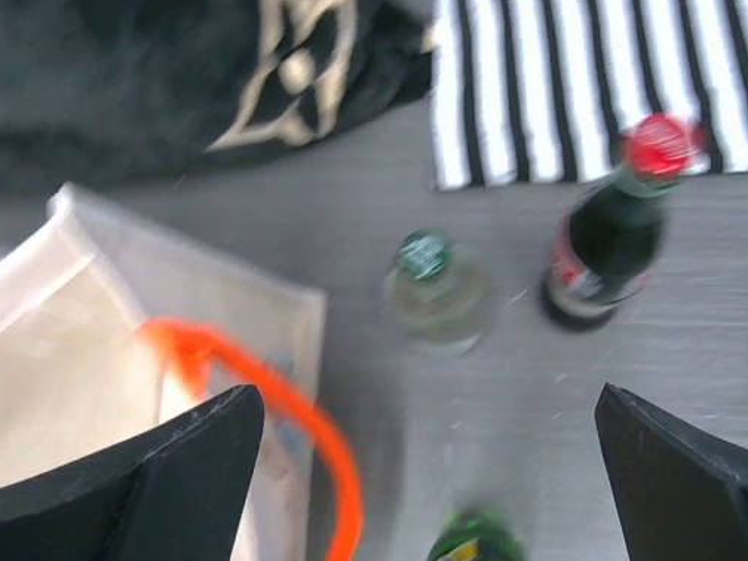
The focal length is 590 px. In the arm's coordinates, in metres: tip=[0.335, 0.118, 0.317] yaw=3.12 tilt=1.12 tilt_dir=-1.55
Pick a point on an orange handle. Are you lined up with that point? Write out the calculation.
Orange handle: pixel (187, 346)
Going straight down, the gripper lands at: (473, 450)
Offset right in the image ~ -0.103 m
Offset up in the image ~ 0.031 m
Image right, in the arm's axes = (cos(yaw), sin(yaw)) = (cos(3.12), sin(3.12)) = (-1.000, 0.022)
Image up, in the arm's axes = (-sin(yaw), cos(yaw)) = (-0.022, -1.000)
Move = offset right * image right + offset up * image up = -0.103 * (-1.000, 0.022) + 0.031 * (-0.022, -1.000) = (0.102, -0.033) m
New position = tip + move = (0.335, 0.118) + (0.102, -0.033) = (0.437, 0.085) m
Distance to move = sqrt(0.102**2 + (-0.033)**2) = 0.107 m
Lined up (within 0.02 m)? 0.107 >= 0.02, so no
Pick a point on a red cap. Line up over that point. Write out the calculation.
Red cap: pixel (659, 149)
Going straight down, the gripper lands at: (473, 450)
Offset right in the image ~ 0.082 m
Offset up in the image ~ 0.101 m
Image right, in the arm's axes = (cos(yaw), sin(yaw)) = (cos(3.12), sin(3.12)) = (-1.000, 0.022)
Image up, in the arm's axes = (-sin(yaw), cos(yaw)) = (-0.022, -1.000)
Move = offset right * image right + offset up * image up = 0.082 * (-1.000, 0.022) + 0.101 * (-0.022, -1.000) = (-0.084, -0.099) m
New position = tip + move = (0.335, 0.118) + (-0.084, -0.099) = (0.251, 0.019) m
Distance to move = sqrt((-0.084)**2 + (-0.099)**2) = 0.130 m
Lined up before moving (within 0.02 m)? 0.130 >= 0.02, so no
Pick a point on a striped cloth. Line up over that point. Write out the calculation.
Striped cloth: pixel (554, 60)
Going straight down, the gripper lands at: (473, 450)
Offset right in the image ~ 0.076 m
Offset up in the image ~ 0.323 m
Image right, in the arm's axes = (cos(yaw), sin(yaw)) = (cos(3.12), sin(3.12)) = (-1.000, 0.022)
Image up, in the arm's axes = (-sin(yaw), cos(yaw)) = (-0.022, -1.000)
Move = offset right * image right + offset up * image up = 0.076 * (-1.000, 0.022) + 0.323 * (-0.022, -1.000) = (-0.083, -0.321) m
New position = tip + move = (0.335, 0.118) + (-0.083, -0.321) = (0.252, -0.203) m
Distance to move = sqrt((-0.083)**2 + (-0.321)**2) = 0.332 m
Lined up before moving (within 0.02 m)? 0.332 >= 0.02, so no
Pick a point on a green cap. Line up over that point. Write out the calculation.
Green cap: pixel (425, 253)
Going straight down, the gripper lands at: (473, 450)
Offset right in the image ~ -0.017 m
Offset up in the image ~ 0.093 m
Image right, in the arm's axes = (cos(yaw), sin(yaw)) = (cos(3.12), sin(3.12)) = (-1.000, 0.022)
Image up, in the arm's axes = (-sin(yaw), cos(yaw)) = (-0.022, -1.000)
Move = offset right * image right + offset up * image up = -0.017 * (-1.000, 0.022) + 0.093 * (-0.022, -1.000) = (0.015, -0.093) m
New position = tip + move = (0.335, 0.118) + (0.015, -0.093) = (0.350, 0.025) m
Distance to move = sqrt(0.015**2 + (-0.093)**2) = 0.094 m
Lined up before moving (within 0.02 m)? 0.094 >= 0.02, so no
